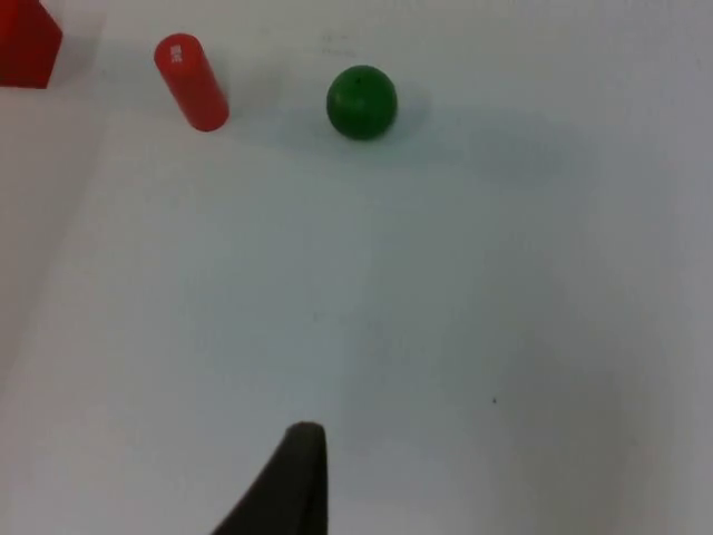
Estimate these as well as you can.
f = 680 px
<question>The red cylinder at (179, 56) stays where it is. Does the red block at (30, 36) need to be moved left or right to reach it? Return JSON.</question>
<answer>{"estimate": "right"}</answer>
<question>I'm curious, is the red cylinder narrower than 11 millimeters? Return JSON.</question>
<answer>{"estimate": false}</answer>
